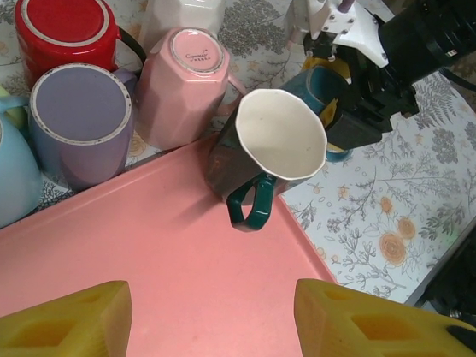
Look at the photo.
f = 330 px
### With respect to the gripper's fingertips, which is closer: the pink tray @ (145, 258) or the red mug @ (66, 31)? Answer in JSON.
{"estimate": "pink tray"}

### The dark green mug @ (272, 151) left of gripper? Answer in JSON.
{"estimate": false}

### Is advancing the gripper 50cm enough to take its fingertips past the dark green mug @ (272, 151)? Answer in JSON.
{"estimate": true}

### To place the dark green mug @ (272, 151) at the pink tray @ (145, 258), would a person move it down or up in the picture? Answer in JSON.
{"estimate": "down"}

